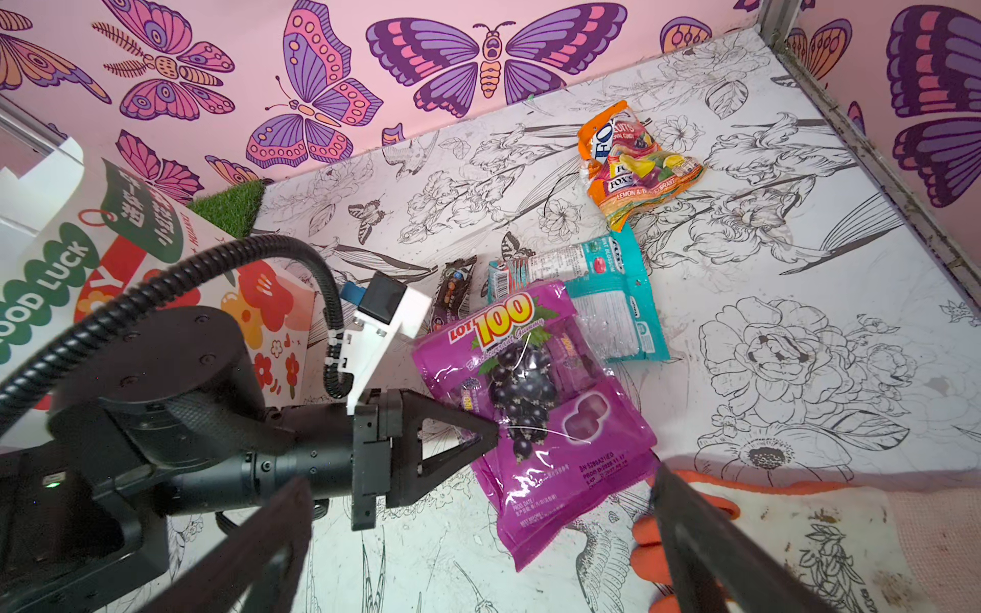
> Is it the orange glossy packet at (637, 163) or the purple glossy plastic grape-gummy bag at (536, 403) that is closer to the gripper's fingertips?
The purple glossy plastic grape-gummy bag
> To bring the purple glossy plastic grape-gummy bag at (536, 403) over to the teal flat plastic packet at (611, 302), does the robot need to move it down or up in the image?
Up
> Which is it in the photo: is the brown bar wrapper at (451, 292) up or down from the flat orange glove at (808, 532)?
Up
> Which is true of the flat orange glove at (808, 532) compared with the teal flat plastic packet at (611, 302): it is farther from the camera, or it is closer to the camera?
Closer
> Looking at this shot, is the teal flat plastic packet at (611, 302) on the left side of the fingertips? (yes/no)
No
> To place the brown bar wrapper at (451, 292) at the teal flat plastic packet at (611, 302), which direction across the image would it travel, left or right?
Right
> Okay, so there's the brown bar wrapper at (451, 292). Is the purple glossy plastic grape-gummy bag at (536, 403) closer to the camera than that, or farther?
Closer
